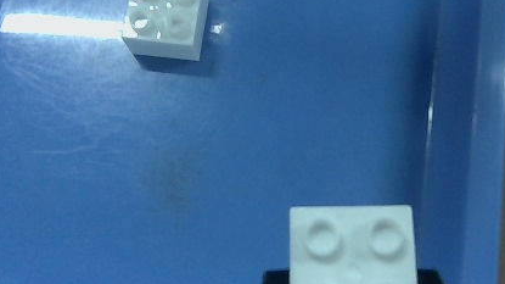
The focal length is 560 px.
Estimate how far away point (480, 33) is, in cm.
24.3
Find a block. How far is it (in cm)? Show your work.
Location: (353, 272)
Edges: (290, 273), (415, 271)
Size in the image = sqrt((415 - 290)**2 + (273 - 271)**2) = 125 px
Real size ~ 3.1 cm
Depth = focal length * real size / size in the image = 560 * 3.1 / 125 = 13.9 cm
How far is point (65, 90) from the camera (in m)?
0.257
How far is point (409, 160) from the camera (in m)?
0.254
